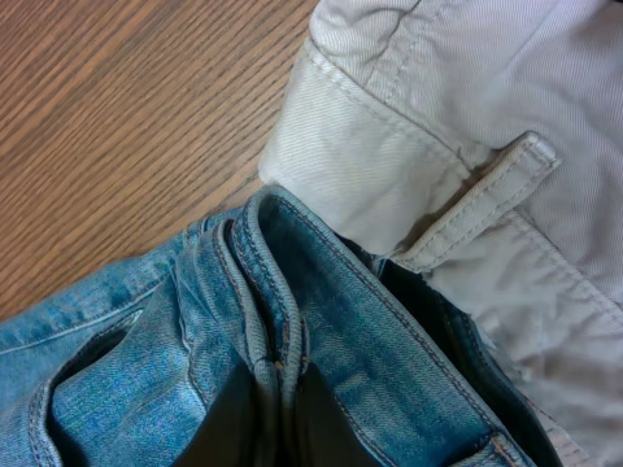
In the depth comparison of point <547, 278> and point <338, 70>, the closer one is point <338, 70>.
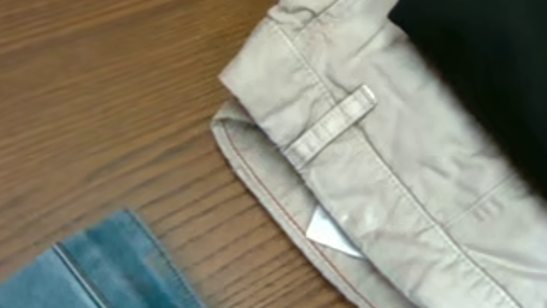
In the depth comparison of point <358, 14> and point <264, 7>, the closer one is point <358, 14>.
